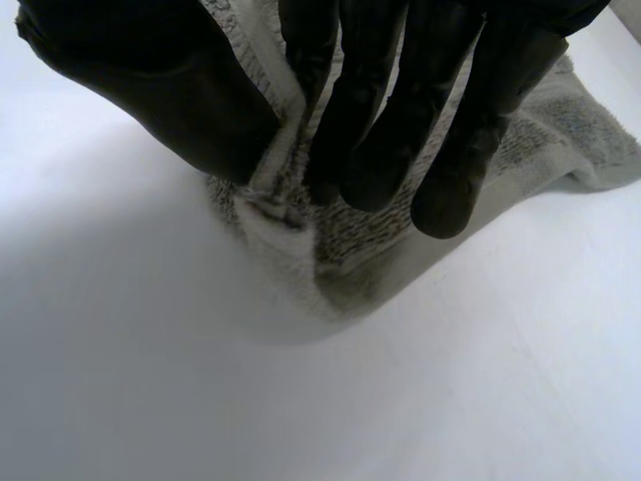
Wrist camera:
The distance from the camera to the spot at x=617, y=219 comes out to 40.8 cm.
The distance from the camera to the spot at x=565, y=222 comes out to 38.7 cm.
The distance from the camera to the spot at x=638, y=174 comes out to 42.4 cm.
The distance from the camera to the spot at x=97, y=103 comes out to 28.3 cm.
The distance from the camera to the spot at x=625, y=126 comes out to 45.1 cm.
